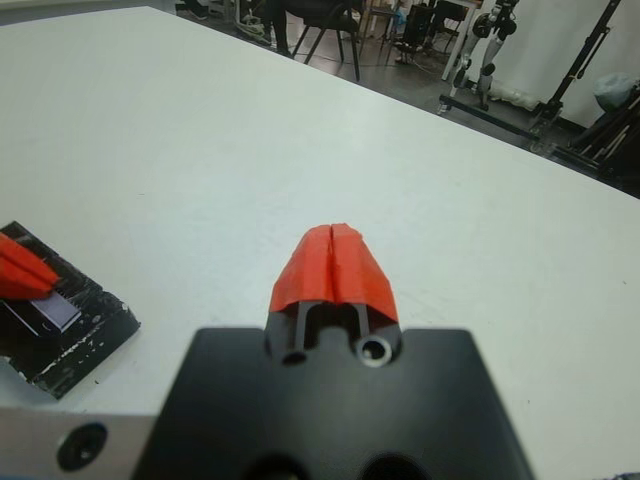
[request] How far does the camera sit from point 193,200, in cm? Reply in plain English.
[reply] Point 193,200 has a depth from the camera of 27.5 cm.
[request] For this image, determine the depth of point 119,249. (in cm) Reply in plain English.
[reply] In this image, the depth of point 119,249 is roughly 22.4 cm.
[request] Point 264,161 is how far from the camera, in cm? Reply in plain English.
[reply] The z-distance from the camera to point 264,161 is 33.7 cm.
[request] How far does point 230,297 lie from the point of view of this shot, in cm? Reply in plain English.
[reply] Point 230,297 has a depth from the camera of 21.2 cm.
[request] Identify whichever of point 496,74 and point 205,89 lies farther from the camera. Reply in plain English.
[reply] Between point 205,89 and point 496,74, the one that lies farther from the camera is point 496,74.
